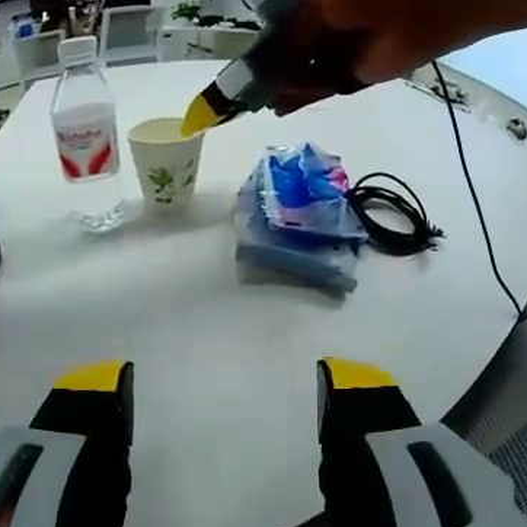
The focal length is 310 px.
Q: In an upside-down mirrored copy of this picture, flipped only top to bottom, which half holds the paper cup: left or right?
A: left
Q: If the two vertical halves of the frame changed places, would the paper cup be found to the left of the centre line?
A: no
